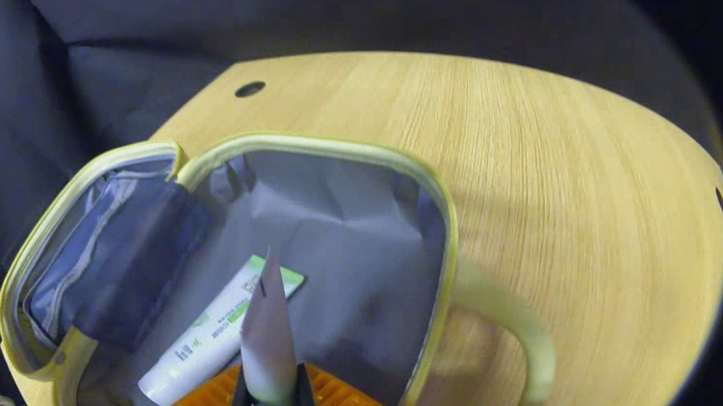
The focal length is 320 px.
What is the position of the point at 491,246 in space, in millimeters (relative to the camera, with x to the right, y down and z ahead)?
(105, 35, 229)

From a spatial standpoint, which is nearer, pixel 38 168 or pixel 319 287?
pixel 319 287

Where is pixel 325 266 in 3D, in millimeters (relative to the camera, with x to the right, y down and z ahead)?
(-26, 54, 228)

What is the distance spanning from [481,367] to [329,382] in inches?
4.70

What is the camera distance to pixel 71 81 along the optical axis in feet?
1.618

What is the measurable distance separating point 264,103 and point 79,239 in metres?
0.326

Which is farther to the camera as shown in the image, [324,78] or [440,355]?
[324,78]

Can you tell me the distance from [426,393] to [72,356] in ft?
0.811

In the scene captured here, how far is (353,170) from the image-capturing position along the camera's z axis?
0.228 meters

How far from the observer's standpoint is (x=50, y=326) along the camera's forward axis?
167 millimetres

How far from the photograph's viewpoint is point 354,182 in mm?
233

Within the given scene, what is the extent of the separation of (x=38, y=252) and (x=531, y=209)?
0.548 metres

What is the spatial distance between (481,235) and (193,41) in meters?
0.599

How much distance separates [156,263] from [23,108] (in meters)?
0.758

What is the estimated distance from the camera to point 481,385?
0.536ft

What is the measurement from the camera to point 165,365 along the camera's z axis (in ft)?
0.520

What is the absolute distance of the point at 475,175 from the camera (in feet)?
0.899

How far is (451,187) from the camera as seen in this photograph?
0.884 feet

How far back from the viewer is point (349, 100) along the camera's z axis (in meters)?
0.375

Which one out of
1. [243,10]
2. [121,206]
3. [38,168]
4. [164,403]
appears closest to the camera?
[164,403]

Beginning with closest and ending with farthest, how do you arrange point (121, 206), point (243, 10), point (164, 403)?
point (164, 403)
point (121, 206)
point (243, 10)

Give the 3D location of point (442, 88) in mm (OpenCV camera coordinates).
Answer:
(112, -162, 363)
